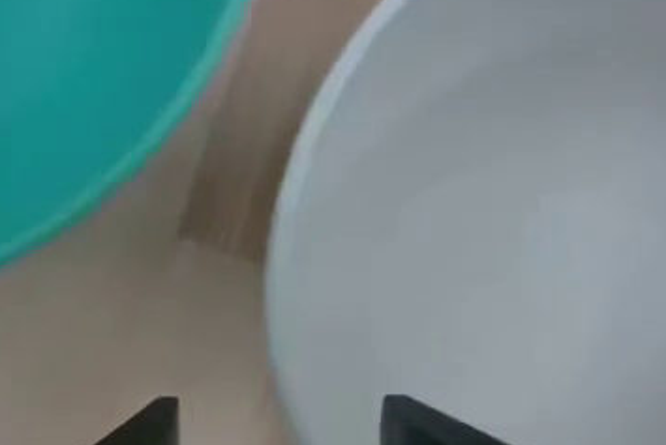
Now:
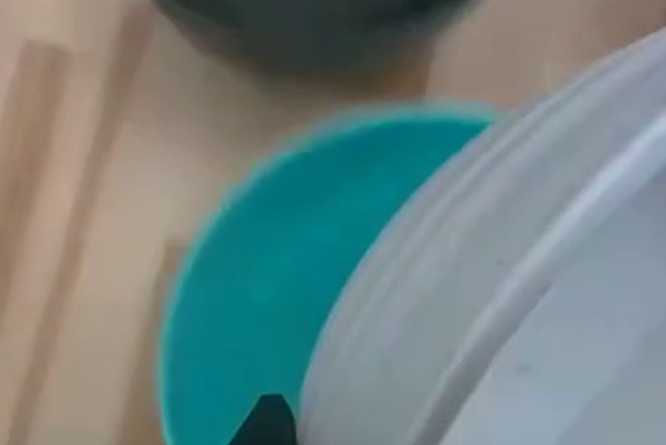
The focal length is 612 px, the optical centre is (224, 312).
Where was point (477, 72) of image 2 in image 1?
out of view
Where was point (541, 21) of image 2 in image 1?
out of view
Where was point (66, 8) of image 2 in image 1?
out of view
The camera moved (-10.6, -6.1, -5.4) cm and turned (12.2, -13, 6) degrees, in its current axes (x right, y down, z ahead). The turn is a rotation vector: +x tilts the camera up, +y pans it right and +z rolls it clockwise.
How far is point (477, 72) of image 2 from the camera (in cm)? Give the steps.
Same point in image 1: out of view, so can't triangulate
Depth ≈ 24.9 cm
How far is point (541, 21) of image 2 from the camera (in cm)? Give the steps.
Same point in image 1: out of view, so can't triangulate
Depth ≈ 24.9 cm
